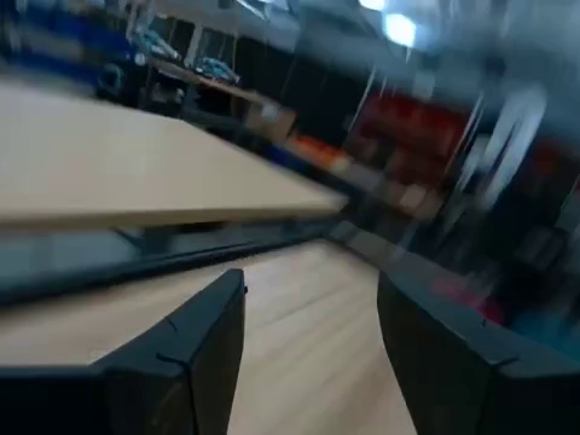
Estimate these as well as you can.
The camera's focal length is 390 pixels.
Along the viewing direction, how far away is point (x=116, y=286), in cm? 42.0 cm
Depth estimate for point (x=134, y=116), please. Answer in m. 1.186 m
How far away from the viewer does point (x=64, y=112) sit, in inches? 35.8 in
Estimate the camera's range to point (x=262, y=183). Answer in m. 0.973 m
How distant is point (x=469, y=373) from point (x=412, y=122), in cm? 427.5 cm
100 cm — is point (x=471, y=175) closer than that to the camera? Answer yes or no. No
